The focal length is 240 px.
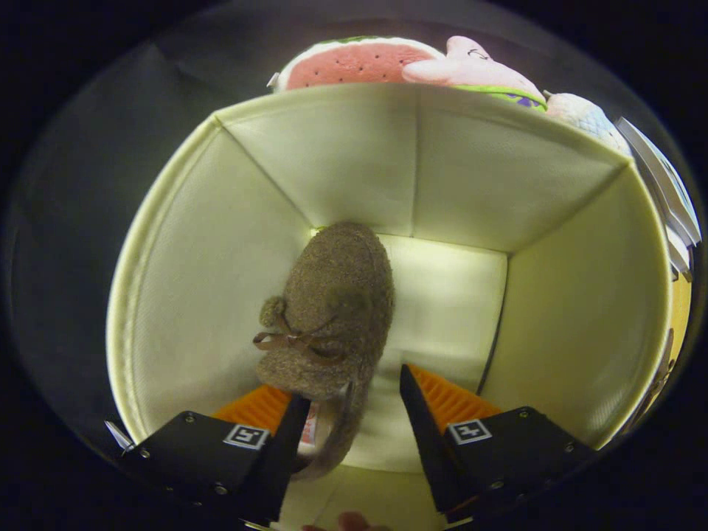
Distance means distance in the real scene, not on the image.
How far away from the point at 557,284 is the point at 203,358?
210 millimetres

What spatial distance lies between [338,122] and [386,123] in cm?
2.1

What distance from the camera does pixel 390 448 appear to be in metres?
0.166

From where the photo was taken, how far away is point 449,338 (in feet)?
0.607

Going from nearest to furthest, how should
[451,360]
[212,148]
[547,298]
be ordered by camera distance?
[212,148] < [547,298] < [451,360]

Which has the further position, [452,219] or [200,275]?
[452,219]

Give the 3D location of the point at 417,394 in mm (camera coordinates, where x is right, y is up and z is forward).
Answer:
(32, -75, 104)

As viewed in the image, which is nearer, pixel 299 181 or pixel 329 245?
pixel 299 181

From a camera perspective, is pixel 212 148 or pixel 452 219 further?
pixel 452 219

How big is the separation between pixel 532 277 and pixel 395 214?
113 mm

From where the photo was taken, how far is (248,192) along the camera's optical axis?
0.129 meters

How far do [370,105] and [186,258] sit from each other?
110mm

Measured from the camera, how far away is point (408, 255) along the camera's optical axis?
206 millimetres

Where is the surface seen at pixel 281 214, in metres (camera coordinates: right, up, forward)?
(-0.053, 0.043, 0.168)

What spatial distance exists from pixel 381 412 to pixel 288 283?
6.07 inches

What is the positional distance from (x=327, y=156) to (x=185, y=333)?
0.416 feet

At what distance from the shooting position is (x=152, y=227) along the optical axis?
0.074 meters

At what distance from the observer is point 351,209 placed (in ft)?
0.566

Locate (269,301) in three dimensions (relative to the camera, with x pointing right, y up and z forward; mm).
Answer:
(-61, -29, 165)

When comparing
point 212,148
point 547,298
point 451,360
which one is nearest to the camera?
point 212,148

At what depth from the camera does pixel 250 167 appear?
12.4 cm

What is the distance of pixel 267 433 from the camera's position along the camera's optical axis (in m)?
0.063

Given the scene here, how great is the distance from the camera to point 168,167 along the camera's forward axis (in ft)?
0.242
